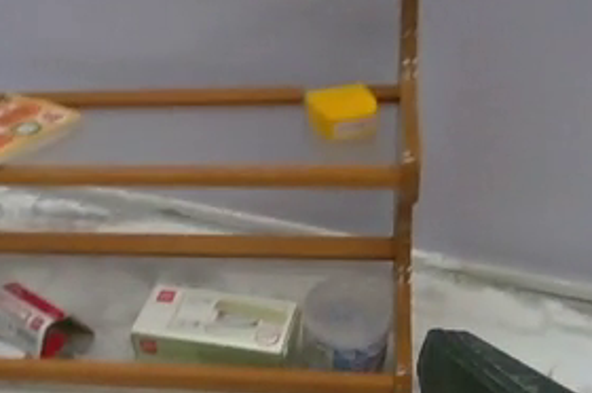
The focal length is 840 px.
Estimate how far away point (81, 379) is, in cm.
58.0
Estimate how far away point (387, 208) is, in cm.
70.1
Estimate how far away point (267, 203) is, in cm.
76.6
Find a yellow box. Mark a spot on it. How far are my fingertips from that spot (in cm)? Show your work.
Where the fingertips would meet: pixel (173, 347), depth ~ 14.9 cm
Yellow box: pixel (341, 113), depth ~ 55.1 cm
Forward = object depth - fingertip depth = 55.1 - 14.9 = 40.2 cm
Right of the fingertips ~ 9.3 cm
Down from the fingertips ~ -10.5 cm
Distance = sqrt(forward**2 + right**2 + down**2) = sqrt(40.2**2 + 9.3**2 + (-10.5)**2) = 42.6 cm
